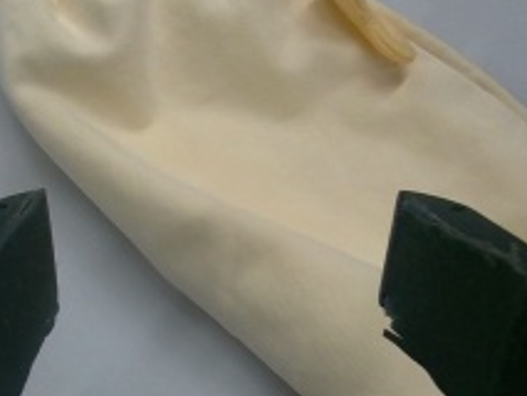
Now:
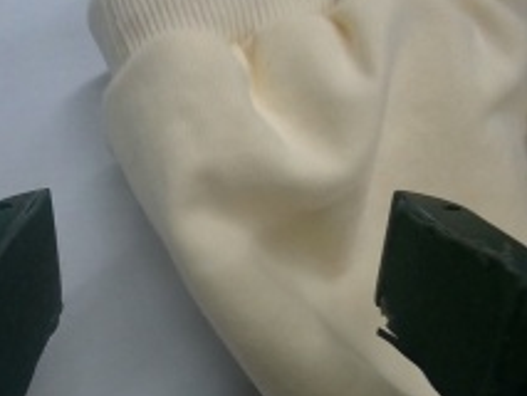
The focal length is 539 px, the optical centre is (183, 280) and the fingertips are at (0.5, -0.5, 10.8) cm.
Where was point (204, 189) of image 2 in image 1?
[26, 69]
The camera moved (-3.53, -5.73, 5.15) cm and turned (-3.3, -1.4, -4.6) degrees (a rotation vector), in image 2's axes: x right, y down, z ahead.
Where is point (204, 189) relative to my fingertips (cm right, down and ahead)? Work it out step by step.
In image 1: (26, 69)
Lens distortion: small
With the camera's turn undone = (26, 69) rotated by (3.3, 1.4, 4.6) degrees = (55, 22)
Shift in y = 22 − 189 = -167 px
Pixels from centre = 22 − 280 = -258 px
Depth = (focal length × move down − pixels from centre × move ahead) / shift = (539 × (-5.73) − (-258) × 5.15) / (-167) = (-3088.47 − (-1328.7)) / (-167) = -1759.77 / (-167) = 10.5 cm
Right of the camera = (x − centre x) × depth / focal length = (204 − 183) × 10.5 / 539 = 0.4 cm
Down from the camera = (y − centre y) × depth / focal length = (189 − 280) × 10.5 / 539 = -1.8 cm
From the fingertips = (right, down, depth) − fingertips = (0.4, -1.8, 10.5) − (0.5, -0.5, 10.8) = (-0.1, -1.3, -0.3) cm
If I closed now, would that point be between the fingertips? maybe
